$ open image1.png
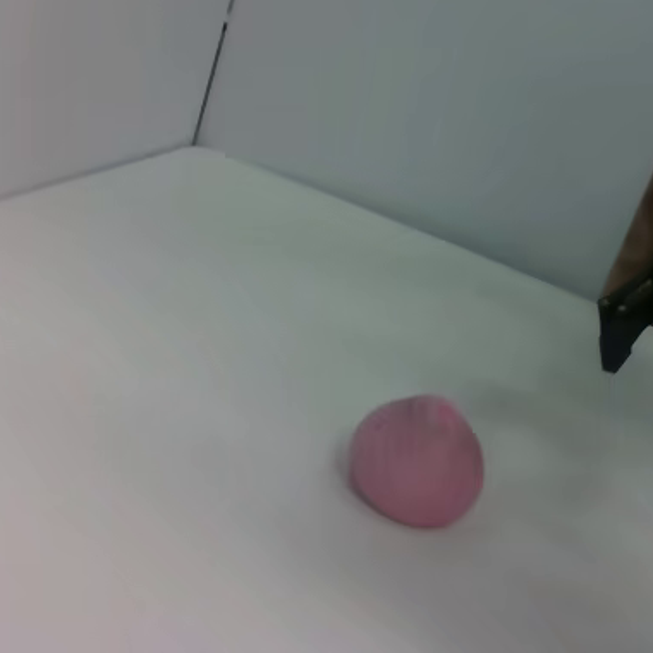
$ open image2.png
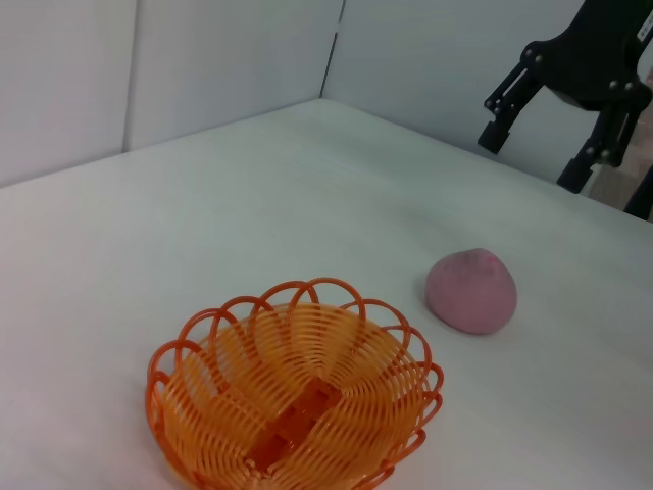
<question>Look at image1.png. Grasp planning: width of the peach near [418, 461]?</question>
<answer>About 63 millimetres.</answer>
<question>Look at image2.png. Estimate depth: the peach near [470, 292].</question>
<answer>425 millimetres.</answer>
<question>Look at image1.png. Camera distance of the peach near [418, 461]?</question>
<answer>Roughly 473 millimetres.</answer>
